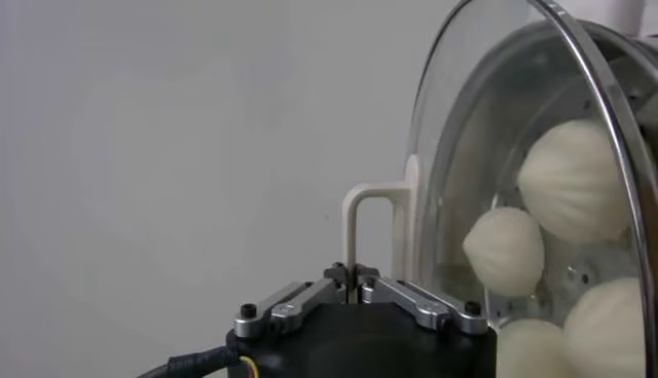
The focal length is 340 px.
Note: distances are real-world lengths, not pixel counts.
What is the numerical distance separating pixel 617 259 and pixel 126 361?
0.773 m

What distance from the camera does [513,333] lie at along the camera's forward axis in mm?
250

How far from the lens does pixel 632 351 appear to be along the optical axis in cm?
14.5

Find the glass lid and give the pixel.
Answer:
(452, 154)

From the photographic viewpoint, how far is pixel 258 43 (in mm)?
532

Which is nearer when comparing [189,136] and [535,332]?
[535,332]

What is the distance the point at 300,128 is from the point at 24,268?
59.0cm

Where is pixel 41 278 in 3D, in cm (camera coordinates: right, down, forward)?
(-55.0, 16.4, 63.2)

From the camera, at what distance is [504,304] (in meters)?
0.313

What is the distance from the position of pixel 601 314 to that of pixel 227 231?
0.532 meters

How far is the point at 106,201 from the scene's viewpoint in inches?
23.66

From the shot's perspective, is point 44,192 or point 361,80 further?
point 44,192

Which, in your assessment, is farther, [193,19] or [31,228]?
[31,228]

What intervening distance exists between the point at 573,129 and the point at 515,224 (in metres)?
0.093

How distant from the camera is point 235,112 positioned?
55.6 cm

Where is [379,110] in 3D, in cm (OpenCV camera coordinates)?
(7.6, -13.1, 54.2)

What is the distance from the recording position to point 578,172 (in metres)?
0.192

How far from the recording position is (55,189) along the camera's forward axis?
60.3cm
